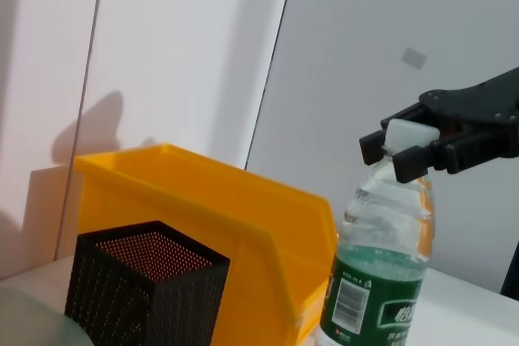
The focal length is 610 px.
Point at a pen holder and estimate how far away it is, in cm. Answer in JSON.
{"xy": [145, 324], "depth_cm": 35.7}
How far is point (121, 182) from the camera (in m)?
0.488
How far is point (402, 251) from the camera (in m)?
0.392
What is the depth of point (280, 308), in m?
0.451
